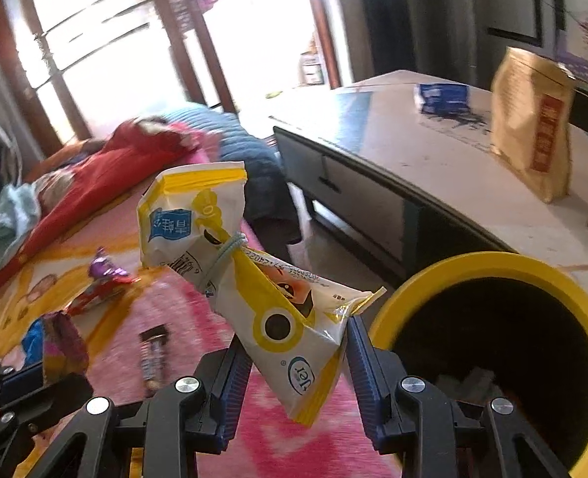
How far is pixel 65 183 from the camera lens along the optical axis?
1.631 ft

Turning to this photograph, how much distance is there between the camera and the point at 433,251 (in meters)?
0.558

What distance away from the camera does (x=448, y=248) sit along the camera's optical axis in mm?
507

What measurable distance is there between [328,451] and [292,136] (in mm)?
849

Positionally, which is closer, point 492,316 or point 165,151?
point 492,316

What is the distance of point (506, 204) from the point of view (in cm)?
43.5

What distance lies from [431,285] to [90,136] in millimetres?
1664

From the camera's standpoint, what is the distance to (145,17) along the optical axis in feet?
3.622

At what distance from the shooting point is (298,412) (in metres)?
0.096

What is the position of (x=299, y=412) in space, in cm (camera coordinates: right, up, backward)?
(0.2, -6.1, -9.6)

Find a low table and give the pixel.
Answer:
[469,179]

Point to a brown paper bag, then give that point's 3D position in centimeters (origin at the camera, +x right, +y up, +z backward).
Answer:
(533, 135), at (40.6, 18.4, -37.7)

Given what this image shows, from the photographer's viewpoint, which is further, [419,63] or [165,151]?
[419,63]

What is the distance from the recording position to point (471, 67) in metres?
1.482

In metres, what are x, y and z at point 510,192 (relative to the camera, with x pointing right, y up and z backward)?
(0.397, 0.092, -0.452)

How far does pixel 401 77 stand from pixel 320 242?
2.486 feet

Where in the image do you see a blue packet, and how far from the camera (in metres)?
(442, 96), 0.717 metres

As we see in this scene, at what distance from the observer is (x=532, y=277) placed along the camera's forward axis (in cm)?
24.5

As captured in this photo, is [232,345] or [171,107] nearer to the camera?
[232,345]

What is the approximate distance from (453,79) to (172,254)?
7.111 feet
